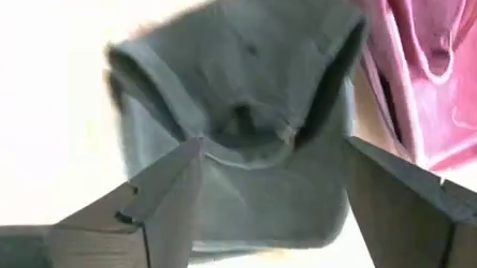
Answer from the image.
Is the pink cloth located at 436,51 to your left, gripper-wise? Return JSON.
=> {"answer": false}
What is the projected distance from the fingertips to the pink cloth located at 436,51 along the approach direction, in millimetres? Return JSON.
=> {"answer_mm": 185}
